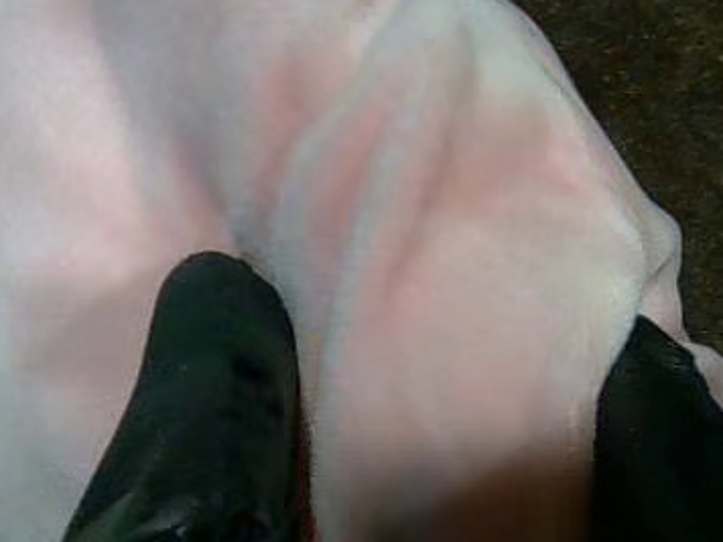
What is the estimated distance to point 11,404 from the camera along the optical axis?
0.360 feet

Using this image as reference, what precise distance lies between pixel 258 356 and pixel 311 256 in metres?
0.013

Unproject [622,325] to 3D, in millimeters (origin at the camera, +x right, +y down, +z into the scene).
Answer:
(22, 5, 68)

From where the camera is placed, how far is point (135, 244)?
0.105m

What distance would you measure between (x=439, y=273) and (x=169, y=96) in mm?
51

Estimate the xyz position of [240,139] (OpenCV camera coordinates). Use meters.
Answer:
(-0.014, -0.015, 0.092)

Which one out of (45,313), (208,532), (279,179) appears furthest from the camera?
(45,313)

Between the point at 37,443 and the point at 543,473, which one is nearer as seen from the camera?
the point at 543,473

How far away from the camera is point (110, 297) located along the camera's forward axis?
0.342 ft

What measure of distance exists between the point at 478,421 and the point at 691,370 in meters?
0.019

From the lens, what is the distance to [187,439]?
0.062 meters

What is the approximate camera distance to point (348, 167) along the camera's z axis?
0.256ft

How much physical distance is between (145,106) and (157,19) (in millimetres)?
12

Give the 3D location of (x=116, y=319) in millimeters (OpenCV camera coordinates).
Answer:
(-31, 6, 103)

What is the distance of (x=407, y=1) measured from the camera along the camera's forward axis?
8.7cm

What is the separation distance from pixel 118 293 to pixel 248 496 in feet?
0.166

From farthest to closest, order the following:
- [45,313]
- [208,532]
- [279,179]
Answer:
[45,313]
[279,179]
[208,532]

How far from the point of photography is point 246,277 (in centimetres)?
8.2

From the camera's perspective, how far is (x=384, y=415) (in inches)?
2.69

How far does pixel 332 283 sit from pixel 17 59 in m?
0.073

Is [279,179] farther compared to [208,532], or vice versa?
[279,179]

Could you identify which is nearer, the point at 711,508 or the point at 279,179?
the point at 711,508

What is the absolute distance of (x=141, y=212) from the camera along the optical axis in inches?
4.13
